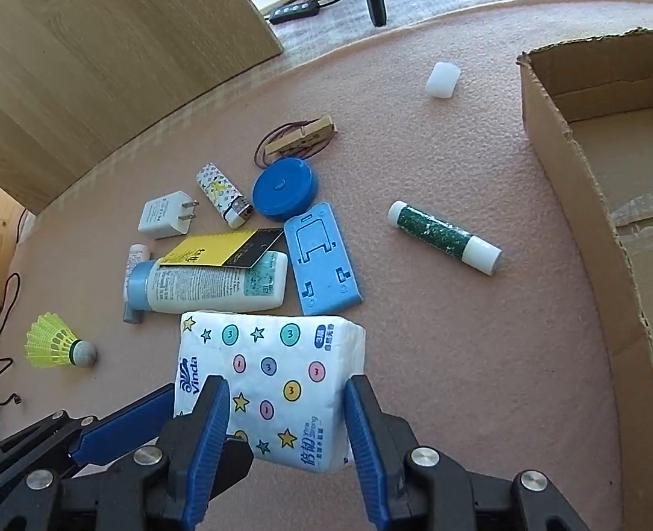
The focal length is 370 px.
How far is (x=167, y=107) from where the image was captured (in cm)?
41.2

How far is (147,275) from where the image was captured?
0.880 feet

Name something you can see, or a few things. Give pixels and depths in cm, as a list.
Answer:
- clothespin (302, 137): 27.6 cm
- open cardboard box (579, 210): 15.3 cm
- white tissue pack (278, 384): 12.0 cm
- lighter (223, 194): 29.2 cm
- green glue stick (443, 237): 19.8 cm
- lotion tube (217, 285): 23.9 cm

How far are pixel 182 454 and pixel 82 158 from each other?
55.3 cm

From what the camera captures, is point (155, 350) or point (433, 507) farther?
point (155, 350)

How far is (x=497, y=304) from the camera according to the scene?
18.5cm

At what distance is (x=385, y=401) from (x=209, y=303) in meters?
0.132

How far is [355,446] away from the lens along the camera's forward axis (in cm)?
9.3

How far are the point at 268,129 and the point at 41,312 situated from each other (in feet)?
1.294

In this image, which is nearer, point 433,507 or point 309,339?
point 433,507

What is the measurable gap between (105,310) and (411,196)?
1.004 ft

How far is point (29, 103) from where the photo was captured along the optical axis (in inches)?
14.17

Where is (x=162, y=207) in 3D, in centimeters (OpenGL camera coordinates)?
(-14.4, 5.4, -30.5)

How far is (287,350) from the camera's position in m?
0.121

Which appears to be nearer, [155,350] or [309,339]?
[309,339]

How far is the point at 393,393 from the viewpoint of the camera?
191mm

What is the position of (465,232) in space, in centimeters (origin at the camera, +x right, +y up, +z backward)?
(7.7, 1.8, -19.5)

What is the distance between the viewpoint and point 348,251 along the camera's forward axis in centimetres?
23.6
